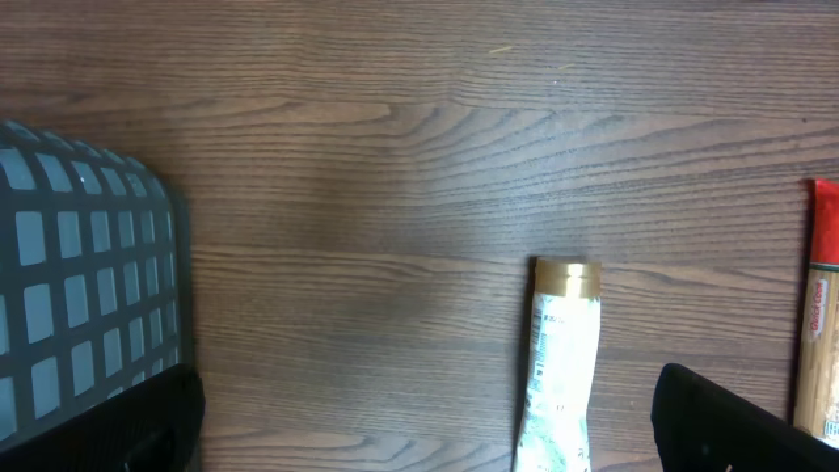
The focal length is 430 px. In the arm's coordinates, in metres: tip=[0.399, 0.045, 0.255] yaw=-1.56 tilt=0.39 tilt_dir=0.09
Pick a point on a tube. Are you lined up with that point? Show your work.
Tube: pixel (552, 450)
Spot straight below the gripper: (430, 256)
Gap right in the picture ≈ 0.096 m
Gap up in the picture ≈ -0.145 m
Picture right, in the arm's axes = (cos(yaw), sin(yaw)) = (cos(-1.56), sin(-1.56)) = (0.011, -1.000)
Picture up, in the arm's axes = (-sin(yaw), cos(yaw)) = (1.000, 0.011)
Move = gap right × picture right + gap up × picture up = 0.096 × (0.011, -1.000) + (-0.145) × (1.000, 0.011) = (-0.144, -0.098) m
New position = tip + move = (0.399, 0.045) + (-0.144, -0.098) = (0.255, -0.053) m
Length of the move = √((-0.144)² + (-0.098)²) = 0.174 m
Lined up (within 0.02 m)? 0.174 ≥ 0.02, so no
